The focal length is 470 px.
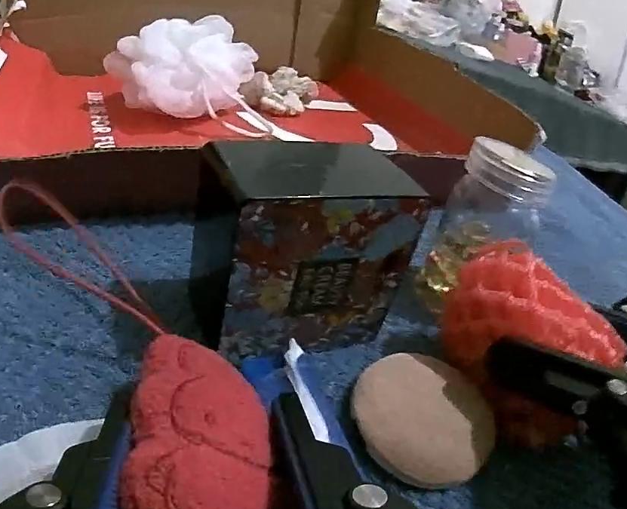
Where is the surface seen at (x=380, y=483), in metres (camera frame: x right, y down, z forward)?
(0.024, 0.069, 0.130)

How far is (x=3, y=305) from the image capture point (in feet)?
0.47

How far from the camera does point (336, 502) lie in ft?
0.25

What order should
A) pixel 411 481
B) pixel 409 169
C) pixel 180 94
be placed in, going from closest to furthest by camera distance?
pixel 411 481 < pixel 409 169 < pixel 180 94

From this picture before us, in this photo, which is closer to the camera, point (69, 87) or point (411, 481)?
point (411, 481)

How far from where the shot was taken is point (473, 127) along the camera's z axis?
1.142 ft

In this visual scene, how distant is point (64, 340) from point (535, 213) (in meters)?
0.19

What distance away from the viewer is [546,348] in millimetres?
138

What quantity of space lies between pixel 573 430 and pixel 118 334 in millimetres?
169

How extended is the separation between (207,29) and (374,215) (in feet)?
0.79

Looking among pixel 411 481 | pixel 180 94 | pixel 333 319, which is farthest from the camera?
pixel 180 94

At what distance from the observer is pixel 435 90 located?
0.38 metres

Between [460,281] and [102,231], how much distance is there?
15.4 cm

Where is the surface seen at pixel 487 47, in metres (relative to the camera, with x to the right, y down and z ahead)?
(0.579, -0.642, 1.300)

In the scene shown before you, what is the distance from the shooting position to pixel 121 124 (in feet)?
0.96

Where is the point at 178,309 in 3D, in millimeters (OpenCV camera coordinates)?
(-51, 21, 170)

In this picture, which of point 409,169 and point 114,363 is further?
point 409,169

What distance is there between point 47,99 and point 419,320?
0.948 feet

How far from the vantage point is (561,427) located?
0.14 metres

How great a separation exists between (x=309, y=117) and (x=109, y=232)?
0.23m

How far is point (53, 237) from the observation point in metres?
0.18

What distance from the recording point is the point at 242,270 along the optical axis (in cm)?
13.2
